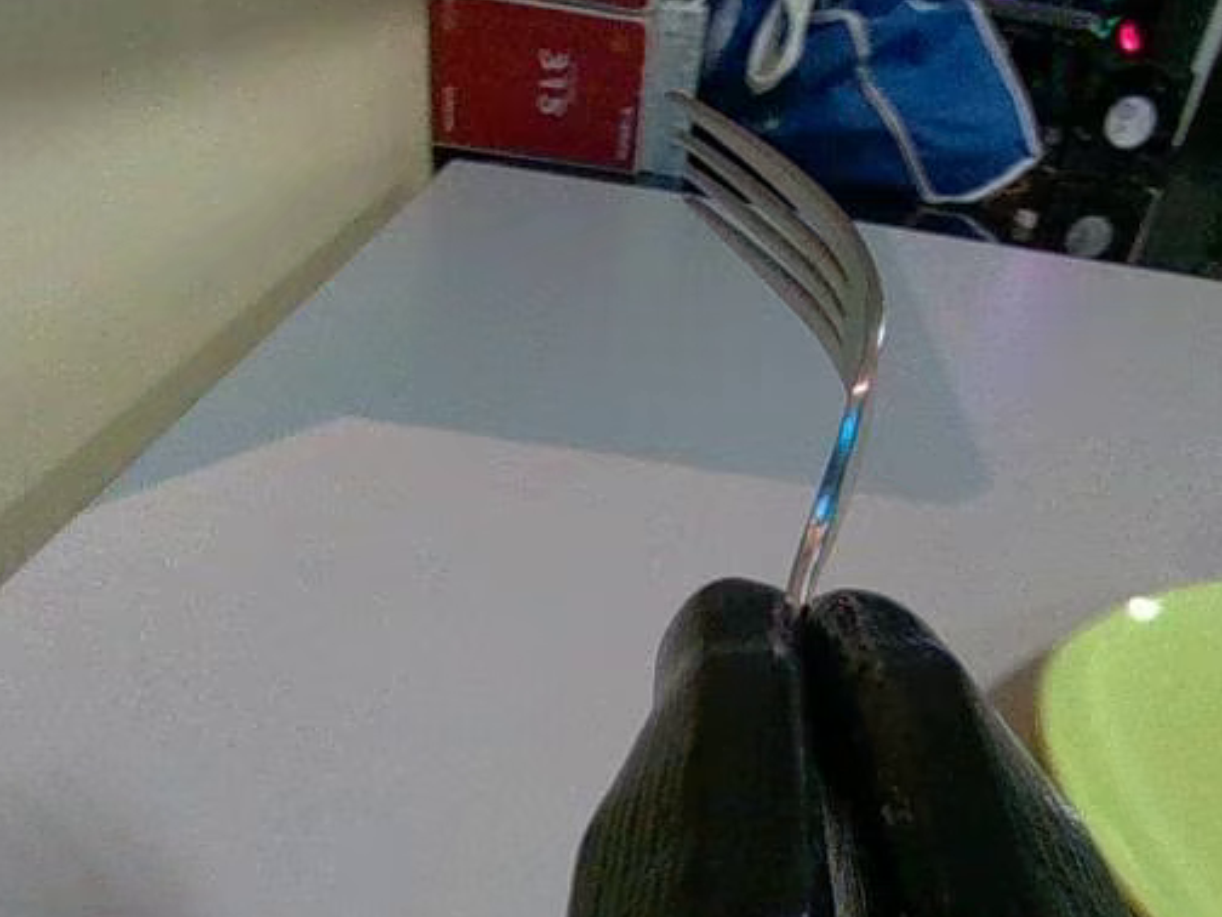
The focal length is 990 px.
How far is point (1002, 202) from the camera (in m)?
0.793
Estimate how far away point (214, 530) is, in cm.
28.1
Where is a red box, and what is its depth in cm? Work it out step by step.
Position in the image: (537, 78)
Edges: (432, 65), (641, 94)
Apparent size = sqrt((641 - 432)^2 + (94 - 65)^2) = 211 px
True size ≈ 14.4 cm
Depth = focal length * true size / apparent size = 990 * 14.4 / 211 = 67.6 cm
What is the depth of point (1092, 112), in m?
0.919
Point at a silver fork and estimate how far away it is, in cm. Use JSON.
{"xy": [828, 268], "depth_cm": 11.4}
